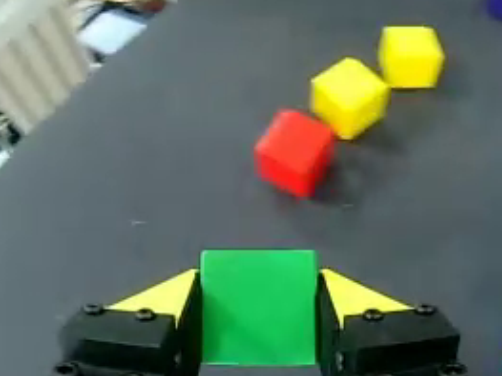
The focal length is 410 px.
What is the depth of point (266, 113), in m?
0.26
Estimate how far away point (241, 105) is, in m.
0.26
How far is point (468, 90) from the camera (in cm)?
25.6
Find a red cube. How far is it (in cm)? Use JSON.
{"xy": [292, 153], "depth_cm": 20.3}
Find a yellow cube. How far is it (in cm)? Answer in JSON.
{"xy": [348, 94], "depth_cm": 22.2}
